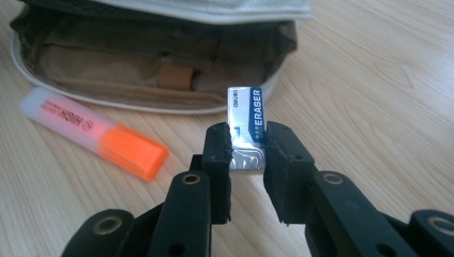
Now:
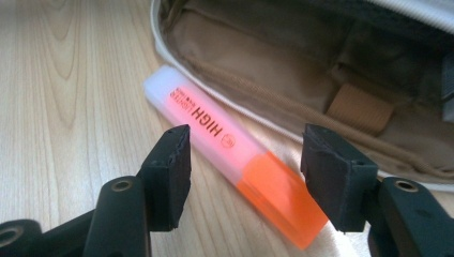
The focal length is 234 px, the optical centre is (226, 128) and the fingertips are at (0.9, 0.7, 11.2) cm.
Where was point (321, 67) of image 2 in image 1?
[153, 59]
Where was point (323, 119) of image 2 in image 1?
[157, 91]
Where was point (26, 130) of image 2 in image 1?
out of view
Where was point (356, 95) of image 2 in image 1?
[171, 69]
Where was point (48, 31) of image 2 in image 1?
out of view
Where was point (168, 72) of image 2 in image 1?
[37, 92]
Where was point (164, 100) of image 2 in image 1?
[36, 111]
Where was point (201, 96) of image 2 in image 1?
[65, 101]
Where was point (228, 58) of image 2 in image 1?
[86, 70]
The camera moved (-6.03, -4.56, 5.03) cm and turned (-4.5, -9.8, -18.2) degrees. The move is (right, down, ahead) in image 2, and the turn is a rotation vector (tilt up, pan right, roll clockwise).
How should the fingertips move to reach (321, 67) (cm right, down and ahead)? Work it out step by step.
Same point in image 1: (153, 59)
Lens distortion: small
Corrected for the turn = (153, 59) rotated by (4.5, 9.8, 18.2) degrees = (221, 28)
Shift in x = 221 - 321 = -100 px
Pixels from centre = 221 - 226 = -5 px
Depth = (focal length · move right - pixels from centre · move ahead) / shift = (234 · (-6.03) - (-5) · 5.03) / (-100) = (-1411.02 - (-25.15)) / (-100) = -1385.87 / (-100) = 13.9 cm
Right of the camera = (x - centre x) · depth / focal length = (321 - 226) · 13.9 / 234 = 5.6 cm
Down from the camera = (y - centre y) · depth / focal length = (67 - 128) · 13.9 / 234 = -3.6 cm
From the fingertips = (right, down, depth) - fingertips = (5.6, -3.6, 13.9) - (0.9, 0.7, 11.2) = (4.7, -4.3, 2.7) cm
Between the fingers? no
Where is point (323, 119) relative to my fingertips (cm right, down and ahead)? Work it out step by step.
Same point in image 1: (157, 91)
Lens distortion: small
Corrected for the turn = (157, 91) rotated by (4.5, 9.8, 18.2) degrees = (215, 60)
Shift in x = 215 - 323 = -108 px
Pixels from centre = 215 - 226 = -11 px
Depth = (focal length · move right - pixels from centre · move ahead) / shift = (234 · (-6.03) - (-11) · 5.03) / (-108) = (-1411.02 - (-55.33)) / (-108) = -1355.69 / (-108) = 12.6 cm
Right of the camera = (x - centre x) · depth / focal length = (323 - 226) · 12.6 / 234 = 5.2 cm
Down from the camera = (y - centre y) · depth / focal length = (119 - 128) · 12.6 / 234 = -0.5 cm
From the fingertips = (right, down, depth) - fingertips = (5.2, -0.5, 12.6) - (0.9, 0.7, 11.2) = (4.3, -1.2, 1.4) cm
Between the fingers? no
